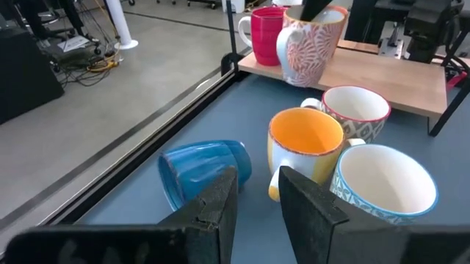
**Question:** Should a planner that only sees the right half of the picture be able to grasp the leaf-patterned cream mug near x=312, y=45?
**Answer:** yes

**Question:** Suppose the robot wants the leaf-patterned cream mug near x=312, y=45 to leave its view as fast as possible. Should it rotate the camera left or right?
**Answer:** left

